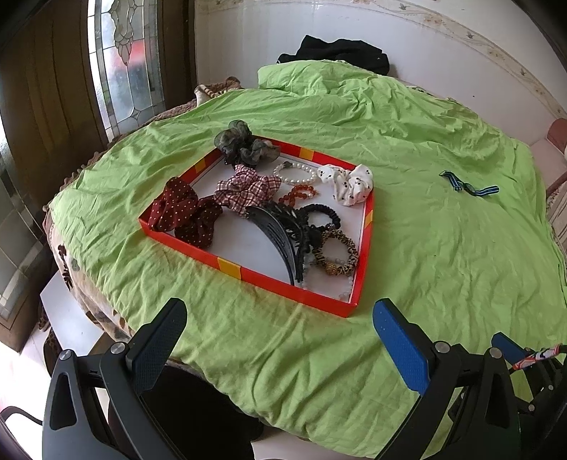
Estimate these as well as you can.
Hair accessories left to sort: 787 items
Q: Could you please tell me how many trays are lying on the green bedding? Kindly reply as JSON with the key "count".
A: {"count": 1}
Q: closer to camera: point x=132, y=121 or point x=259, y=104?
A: Point x=259, y=104
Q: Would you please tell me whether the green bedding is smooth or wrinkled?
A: The green bedding is wrinkled.
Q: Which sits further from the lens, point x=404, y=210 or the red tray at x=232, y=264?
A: Point x=404, y=210
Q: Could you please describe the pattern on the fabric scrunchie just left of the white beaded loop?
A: It has a red and white checked pattern.
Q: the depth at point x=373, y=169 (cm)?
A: Approx. 41.9cm
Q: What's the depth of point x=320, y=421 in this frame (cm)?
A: Approx. 13.9cm
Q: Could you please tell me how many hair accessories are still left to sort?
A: 787 items
